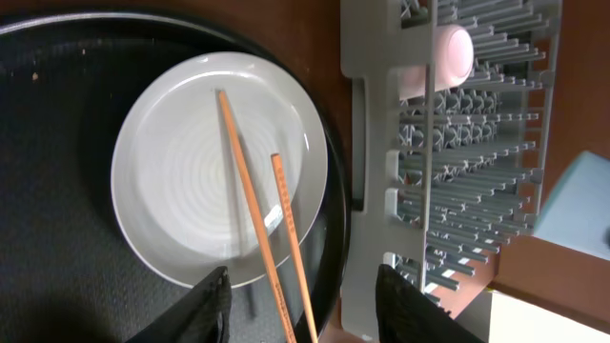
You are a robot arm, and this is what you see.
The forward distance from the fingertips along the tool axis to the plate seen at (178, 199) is 13.0 cm.
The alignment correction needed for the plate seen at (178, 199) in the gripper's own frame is 9.6 cm left and 5.0 cm down.
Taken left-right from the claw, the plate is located 9.6 cm left.
